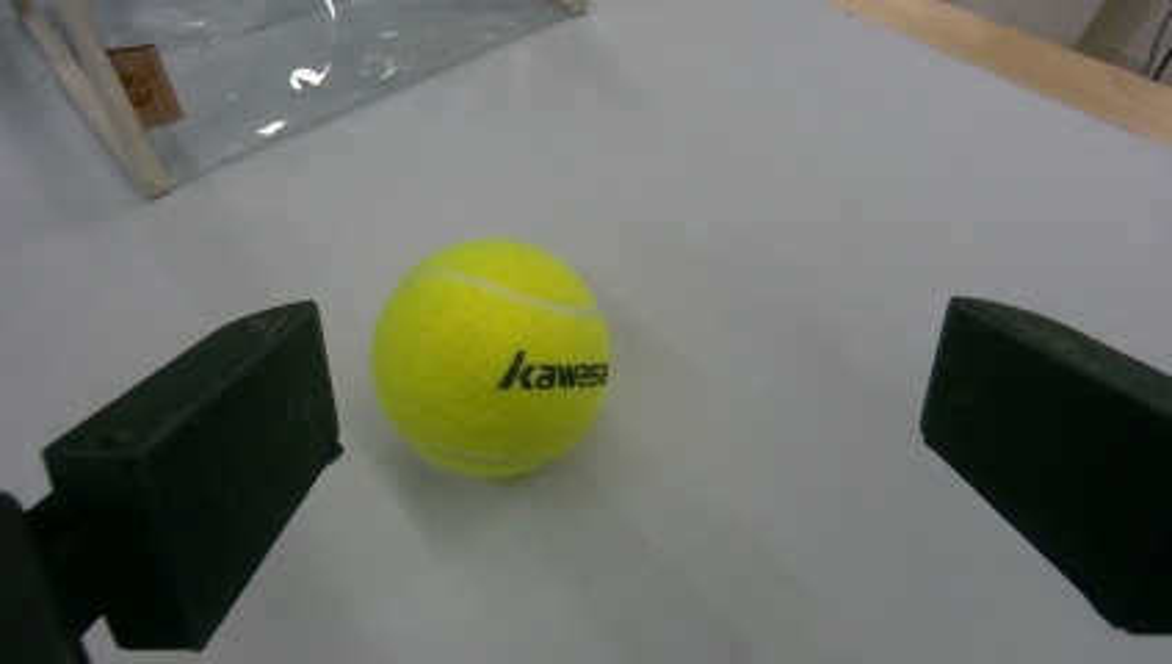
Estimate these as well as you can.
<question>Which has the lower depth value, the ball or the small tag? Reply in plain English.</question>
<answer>Of the ball and the small tag, the camera is closer to the ball.</answer>
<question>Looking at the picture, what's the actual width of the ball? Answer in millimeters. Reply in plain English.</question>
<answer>The width across the ball works out to 61 millimeters.</answer>
